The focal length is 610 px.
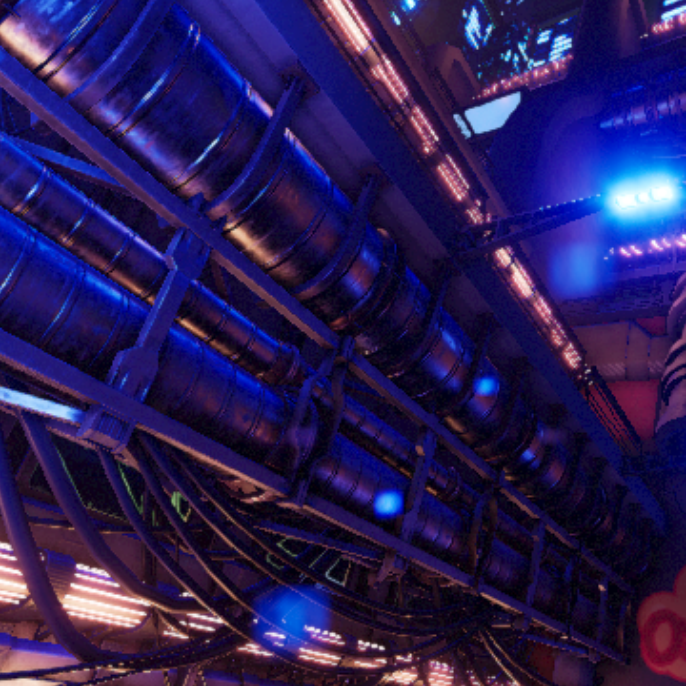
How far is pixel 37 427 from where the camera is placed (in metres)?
6.98

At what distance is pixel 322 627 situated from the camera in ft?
44.2

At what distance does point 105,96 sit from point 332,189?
8.91 feet

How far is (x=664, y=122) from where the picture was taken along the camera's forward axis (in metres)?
38.1

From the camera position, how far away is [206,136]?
7.16 metres

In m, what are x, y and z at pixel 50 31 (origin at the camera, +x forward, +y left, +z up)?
(6.36, 2.47, 2.65)

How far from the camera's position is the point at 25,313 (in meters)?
6.25

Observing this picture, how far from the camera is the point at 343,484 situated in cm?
894

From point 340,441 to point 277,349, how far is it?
5.30 feet

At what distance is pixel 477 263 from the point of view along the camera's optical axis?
10.3m

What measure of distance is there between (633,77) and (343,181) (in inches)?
1512

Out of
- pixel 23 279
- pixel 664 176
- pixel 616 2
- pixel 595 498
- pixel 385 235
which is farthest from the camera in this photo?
pixel 616 2

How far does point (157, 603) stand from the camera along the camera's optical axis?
25.0ft

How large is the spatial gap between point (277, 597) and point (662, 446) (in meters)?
13.8

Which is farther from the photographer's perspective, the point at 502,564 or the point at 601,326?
the point at 601,326

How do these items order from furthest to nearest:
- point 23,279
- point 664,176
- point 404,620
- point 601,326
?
point 664,176, point 601,326, point 404,620, point 23,279

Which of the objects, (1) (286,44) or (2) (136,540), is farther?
(2) (136,540)

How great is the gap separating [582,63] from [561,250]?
50.8ft

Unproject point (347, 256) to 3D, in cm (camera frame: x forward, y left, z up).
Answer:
(822, -13, 107)

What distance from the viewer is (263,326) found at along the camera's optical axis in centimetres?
1337

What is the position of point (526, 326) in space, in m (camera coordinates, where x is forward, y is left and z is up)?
(11.54, -3.59, 0.30)

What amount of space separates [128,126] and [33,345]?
8.12 feet

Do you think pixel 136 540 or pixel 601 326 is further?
pixel 601 326
